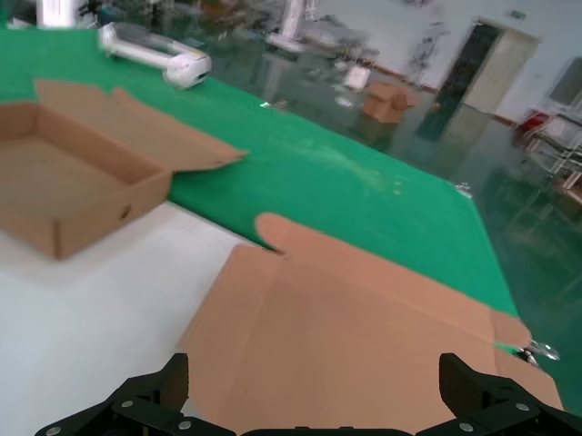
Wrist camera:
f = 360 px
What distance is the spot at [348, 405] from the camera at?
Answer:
26.4 centimeters
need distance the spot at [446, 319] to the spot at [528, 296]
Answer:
210.2 centimeters
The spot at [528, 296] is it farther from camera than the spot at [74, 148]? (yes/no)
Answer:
Yes
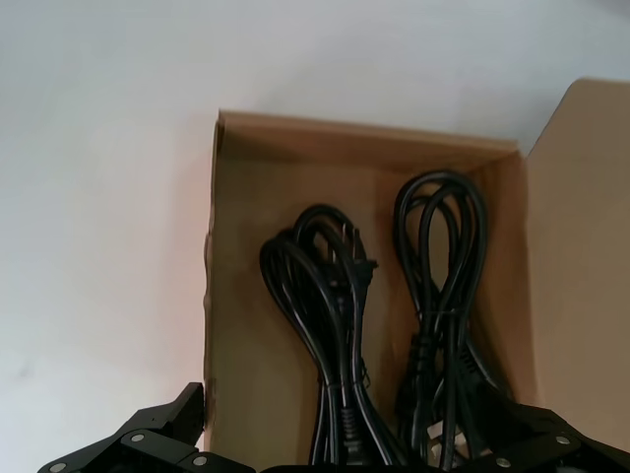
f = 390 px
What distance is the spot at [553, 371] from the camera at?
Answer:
22.3 centimeters
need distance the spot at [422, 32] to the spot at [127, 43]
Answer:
20.7 centimeters
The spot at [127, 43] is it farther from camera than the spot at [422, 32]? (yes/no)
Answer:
No
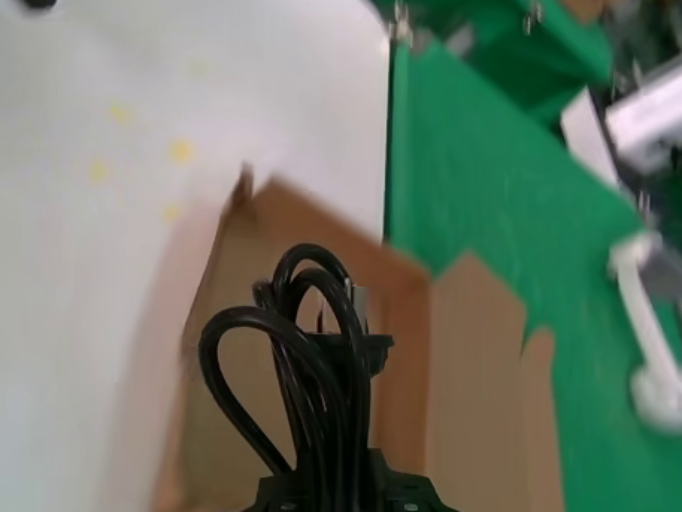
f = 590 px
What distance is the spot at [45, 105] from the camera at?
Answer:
39.9 centimeters
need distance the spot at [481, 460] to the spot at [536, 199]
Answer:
42.1 centimeters
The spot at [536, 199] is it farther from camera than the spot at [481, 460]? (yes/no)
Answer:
Yes
